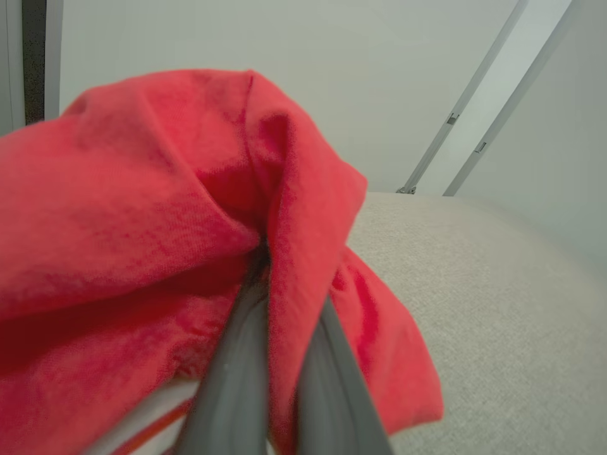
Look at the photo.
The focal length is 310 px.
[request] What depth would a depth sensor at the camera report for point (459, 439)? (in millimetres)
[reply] 172 mm.
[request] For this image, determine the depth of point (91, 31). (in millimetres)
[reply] 381 mm.
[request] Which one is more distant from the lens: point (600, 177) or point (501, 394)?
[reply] Point (600, 177).
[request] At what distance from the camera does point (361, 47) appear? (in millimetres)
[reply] 667 mm.
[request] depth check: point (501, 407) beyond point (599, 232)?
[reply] No.
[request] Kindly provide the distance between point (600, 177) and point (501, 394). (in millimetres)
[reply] 795 mm.
